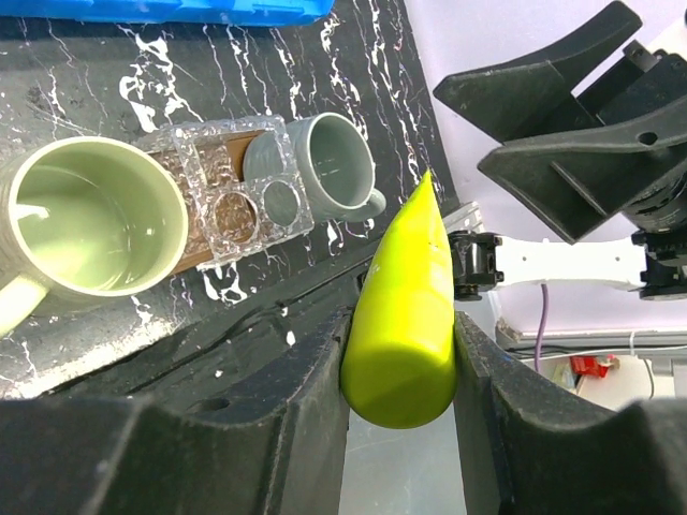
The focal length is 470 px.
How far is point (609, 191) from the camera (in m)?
0.243
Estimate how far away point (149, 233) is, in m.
0.308
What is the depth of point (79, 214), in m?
0.311
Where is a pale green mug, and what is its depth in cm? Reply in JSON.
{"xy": [76, 219], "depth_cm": 31.0}
